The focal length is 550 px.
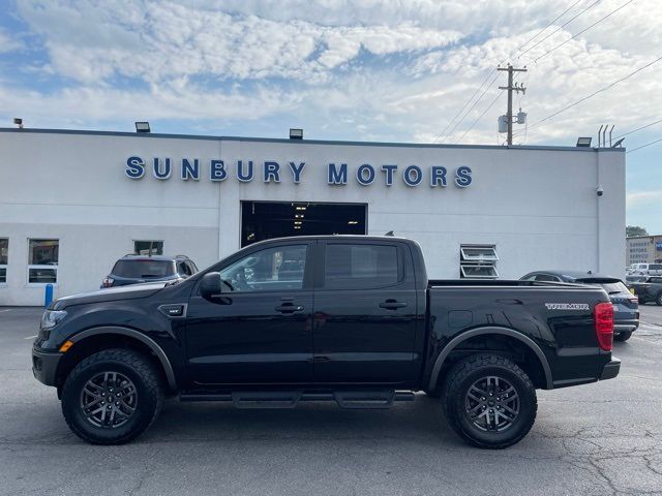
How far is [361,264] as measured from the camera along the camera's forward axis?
5.45 m

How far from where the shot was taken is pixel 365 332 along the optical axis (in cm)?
517

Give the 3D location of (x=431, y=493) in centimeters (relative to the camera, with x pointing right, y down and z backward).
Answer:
(76, 186, -413)

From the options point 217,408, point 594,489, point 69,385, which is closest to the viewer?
point 594,489

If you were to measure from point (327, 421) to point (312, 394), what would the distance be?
878 mm

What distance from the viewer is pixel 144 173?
18125 millimetres

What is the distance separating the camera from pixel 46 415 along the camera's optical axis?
5.97m

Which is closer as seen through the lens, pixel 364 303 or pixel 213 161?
pixel 364 303

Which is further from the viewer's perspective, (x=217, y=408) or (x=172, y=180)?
(x=172, y=180)

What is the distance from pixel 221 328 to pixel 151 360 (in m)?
0.80

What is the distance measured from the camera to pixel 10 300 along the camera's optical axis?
58.3 ft

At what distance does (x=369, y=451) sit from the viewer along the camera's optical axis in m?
5.04

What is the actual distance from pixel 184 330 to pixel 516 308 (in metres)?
3.17

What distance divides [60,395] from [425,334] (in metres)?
3.58

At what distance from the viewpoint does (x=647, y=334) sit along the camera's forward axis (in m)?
14.1

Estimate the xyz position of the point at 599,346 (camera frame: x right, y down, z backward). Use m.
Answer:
(2.59, 0.95, -5.26)

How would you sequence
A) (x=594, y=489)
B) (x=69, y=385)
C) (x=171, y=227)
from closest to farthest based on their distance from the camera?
1. (x=594, y=489)
2. (x=69, y=385)
3. (x=171, y=227)

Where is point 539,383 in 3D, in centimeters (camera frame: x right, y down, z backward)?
(207, 135, -541)

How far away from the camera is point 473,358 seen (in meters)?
5.27

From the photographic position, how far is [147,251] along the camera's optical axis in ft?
60.5

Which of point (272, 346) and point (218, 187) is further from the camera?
point (218, 187)

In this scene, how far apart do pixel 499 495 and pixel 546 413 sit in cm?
254

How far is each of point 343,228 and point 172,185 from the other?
12.2m
